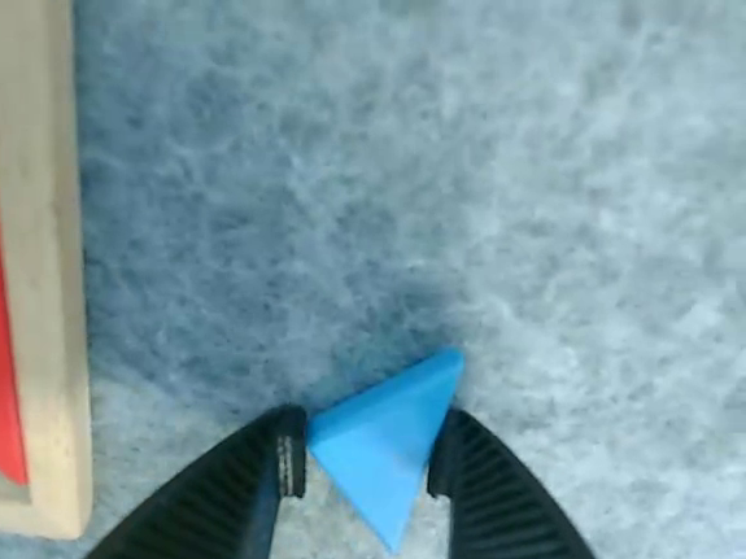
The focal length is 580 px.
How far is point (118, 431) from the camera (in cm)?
12.0
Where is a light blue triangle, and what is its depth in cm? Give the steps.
Position in the image: (373, 441)
Opposite edges: (322, 414), (429, 452)
Apparent size = sqrt((429 - 322)**2 + (452 - 414)**2) = 114 px
Physical size ~ 2.2 cm
Distance from the camera = focal length * physical size / apparent size = 580 * 2.2 / 114 = 11.2 cm
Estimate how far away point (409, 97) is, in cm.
8.9
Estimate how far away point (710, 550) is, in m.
0.134
